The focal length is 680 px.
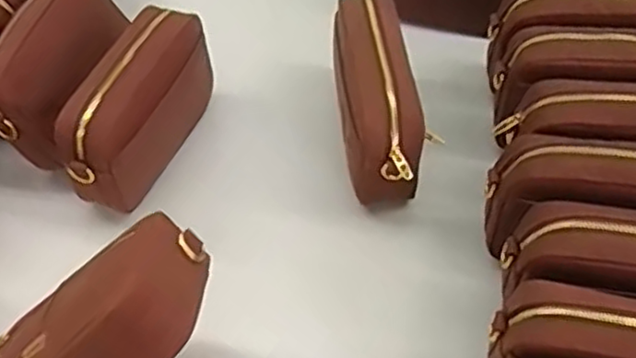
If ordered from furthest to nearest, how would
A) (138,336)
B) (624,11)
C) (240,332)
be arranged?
(624,11), (240,332), (138,336)

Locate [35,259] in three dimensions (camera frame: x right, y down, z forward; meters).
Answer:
(-0.278, 0.080, 0.656)

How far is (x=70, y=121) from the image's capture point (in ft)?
1.88

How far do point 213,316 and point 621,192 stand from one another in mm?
336

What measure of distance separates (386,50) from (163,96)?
206 millimetres

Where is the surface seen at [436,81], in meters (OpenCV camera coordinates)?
(0.127, -0.104, 0.733)

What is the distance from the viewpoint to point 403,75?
1.928 feet

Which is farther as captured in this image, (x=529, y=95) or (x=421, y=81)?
(x=421, y=81)

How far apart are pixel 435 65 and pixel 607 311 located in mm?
370

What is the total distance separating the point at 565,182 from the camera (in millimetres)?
517

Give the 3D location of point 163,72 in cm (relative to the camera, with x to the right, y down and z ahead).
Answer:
(-13.9, -9.6, 61.0)

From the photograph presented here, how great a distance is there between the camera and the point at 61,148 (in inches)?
22.63

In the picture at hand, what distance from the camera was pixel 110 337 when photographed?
40.2 cm

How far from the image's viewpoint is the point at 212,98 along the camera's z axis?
0.73 metres

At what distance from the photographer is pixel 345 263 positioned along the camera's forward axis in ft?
2.02

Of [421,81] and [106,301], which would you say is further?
[421,81]

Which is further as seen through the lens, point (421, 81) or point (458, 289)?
point (421, 81)

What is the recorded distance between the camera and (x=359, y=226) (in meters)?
0.64

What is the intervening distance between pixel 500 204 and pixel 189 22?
33.5 centimetres

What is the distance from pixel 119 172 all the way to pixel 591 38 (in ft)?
1.43

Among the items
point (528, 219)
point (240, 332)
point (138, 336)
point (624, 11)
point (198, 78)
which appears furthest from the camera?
point (198, 78)

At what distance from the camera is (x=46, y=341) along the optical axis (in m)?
0.43

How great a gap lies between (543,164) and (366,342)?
207mm
